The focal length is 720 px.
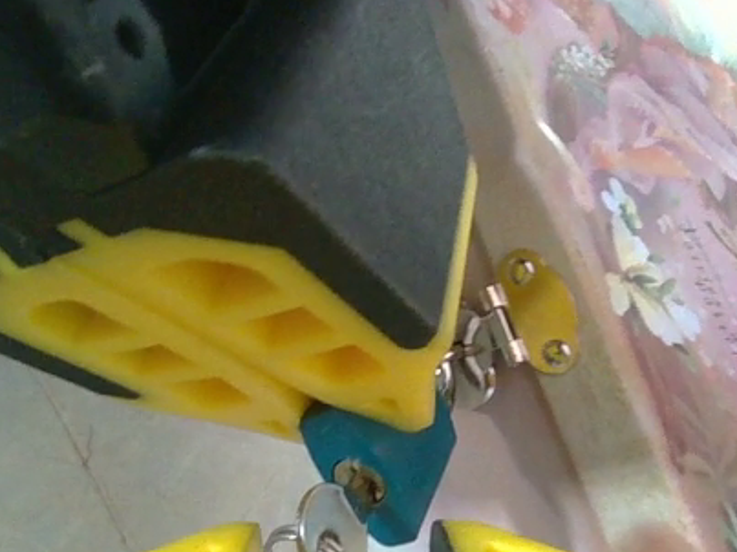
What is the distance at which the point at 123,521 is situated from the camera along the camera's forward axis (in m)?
0.14

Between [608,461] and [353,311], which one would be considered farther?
[608,461]

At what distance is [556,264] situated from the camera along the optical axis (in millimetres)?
128

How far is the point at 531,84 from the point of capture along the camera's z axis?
14.2 cm

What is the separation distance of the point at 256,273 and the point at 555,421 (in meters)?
0.08

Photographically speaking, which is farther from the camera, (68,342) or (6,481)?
(6,481)

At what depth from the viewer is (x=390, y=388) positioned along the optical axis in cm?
8.7

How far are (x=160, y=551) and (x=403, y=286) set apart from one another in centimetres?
4.3

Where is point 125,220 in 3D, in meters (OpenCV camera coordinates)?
(-0.019, -0.004, 0.056)

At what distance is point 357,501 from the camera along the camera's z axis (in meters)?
0.10

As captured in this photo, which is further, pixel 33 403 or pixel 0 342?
pixel 33 403

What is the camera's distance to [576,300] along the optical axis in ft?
0.41

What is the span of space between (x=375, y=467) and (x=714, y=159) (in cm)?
14.1

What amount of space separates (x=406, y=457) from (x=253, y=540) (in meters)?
0.03

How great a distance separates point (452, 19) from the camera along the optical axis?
5.54 inches

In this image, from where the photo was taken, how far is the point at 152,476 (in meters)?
0.15

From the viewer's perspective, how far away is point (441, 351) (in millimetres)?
81

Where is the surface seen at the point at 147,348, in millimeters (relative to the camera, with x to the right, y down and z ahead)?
(-27, 9, 87)

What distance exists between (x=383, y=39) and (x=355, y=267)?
0.03 meters

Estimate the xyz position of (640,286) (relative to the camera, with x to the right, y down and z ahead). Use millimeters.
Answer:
(51, 2, 136)

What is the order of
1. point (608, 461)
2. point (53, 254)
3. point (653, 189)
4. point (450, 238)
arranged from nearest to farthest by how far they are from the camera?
1. point (53, 254)
2. point (450, 238)
3. point (608, 461)
4. point (653, 189)

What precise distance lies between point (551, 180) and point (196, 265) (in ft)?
0.27

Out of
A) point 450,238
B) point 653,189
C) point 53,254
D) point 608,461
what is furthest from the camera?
point 653,189
